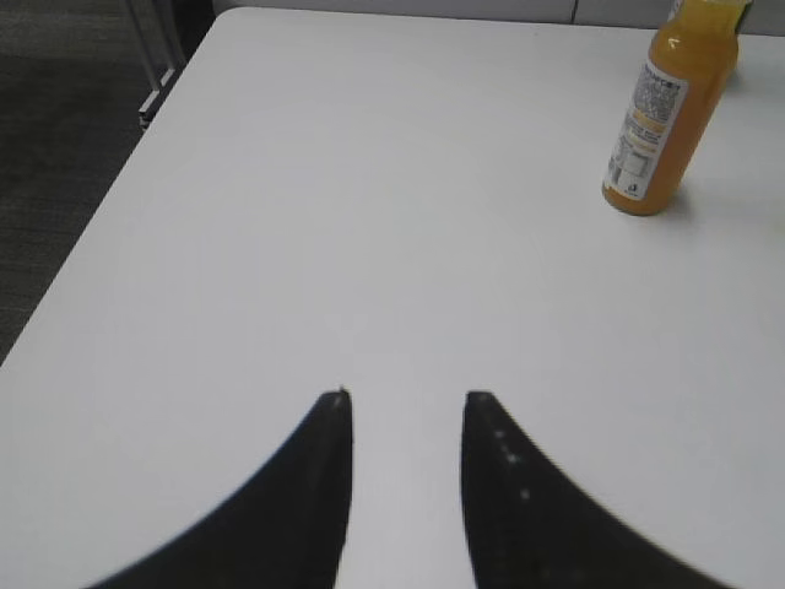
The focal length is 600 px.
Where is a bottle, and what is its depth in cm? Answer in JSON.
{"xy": [693, 52], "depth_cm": 37.3}
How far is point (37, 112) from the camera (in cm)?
165.4
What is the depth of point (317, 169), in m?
0.527
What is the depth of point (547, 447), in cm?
35.7
